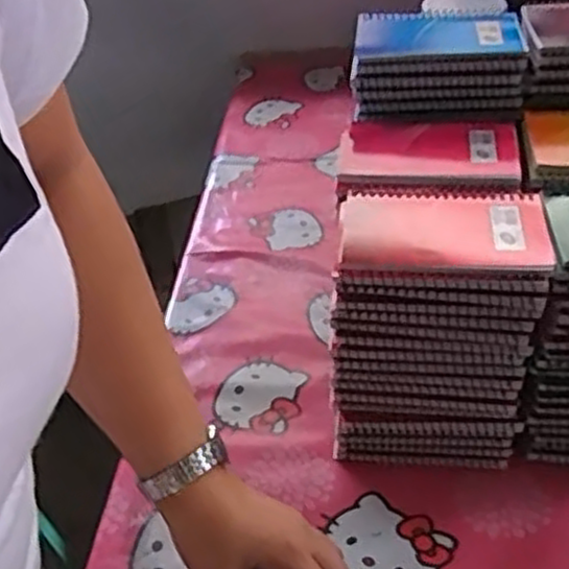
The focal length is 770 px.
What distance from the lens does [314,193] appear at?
90.8cm

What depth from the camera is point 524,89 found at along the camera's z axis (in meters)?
0.63

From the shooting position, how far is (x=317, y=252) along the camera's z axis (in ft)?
2.68

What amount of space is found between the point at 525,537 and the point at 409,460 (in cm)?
10.0

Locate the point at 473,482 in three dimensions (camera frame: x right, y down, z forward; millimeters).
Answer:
(144, 152, 585)

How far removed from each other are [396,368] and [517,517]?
14.5 centimetres

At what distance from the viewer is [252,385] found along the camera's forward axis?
674 millimetres

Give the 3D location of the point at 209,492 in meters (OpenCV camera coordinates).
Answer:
(-0.046, 0.128, 0.472)

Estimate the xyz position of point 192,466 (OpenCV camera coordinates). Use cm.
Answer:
(-5.7, 11.3, 47.6)

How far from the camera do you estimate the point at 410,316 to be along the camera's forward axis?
1.663 feet

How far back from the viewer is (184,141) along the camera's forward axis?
3.977ft

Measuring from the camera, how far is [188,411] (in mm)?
477

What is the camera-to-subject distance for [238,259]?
807 millimetres

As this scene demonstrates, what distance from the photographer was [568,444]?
1.907ft
